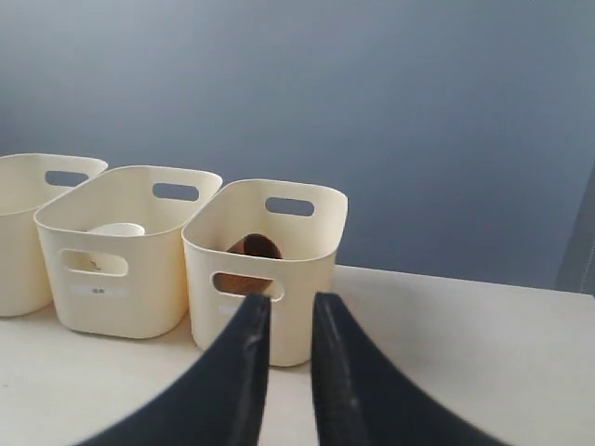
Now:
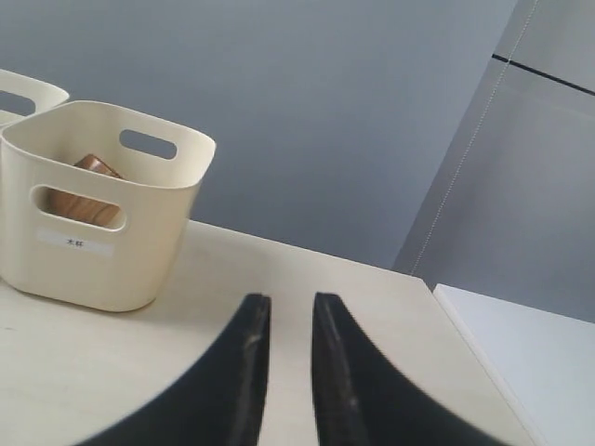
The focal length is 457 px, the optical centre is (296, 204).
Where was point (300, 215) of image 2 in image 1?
[443, 235]
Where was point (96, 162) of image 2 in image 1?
[251, 231]
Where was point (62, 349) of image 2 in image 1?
hidden
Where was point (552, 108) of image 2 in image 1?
out of view
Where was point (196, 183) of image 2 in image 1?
[335, 247]
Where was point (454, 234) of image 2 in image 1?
out of view
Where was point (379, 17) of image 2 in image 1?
[493, 24]
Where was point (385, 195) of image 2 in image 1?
[534, 201]
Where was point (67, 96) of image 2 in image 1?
[220, 180]
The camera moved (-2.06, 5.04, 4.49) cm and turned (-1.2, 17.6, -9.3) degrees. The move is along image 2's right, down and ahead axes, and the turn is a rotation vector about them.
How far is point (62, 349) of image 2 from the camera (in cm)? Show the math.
Match in image 1: hidden, so can't triangulate
Estimated depth ≈ 38.8 cm
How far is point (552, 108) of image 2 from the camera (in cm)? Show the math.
Match in image 1: out of view, so can't triangulate
Estimated depth ≈ 102.9 cm
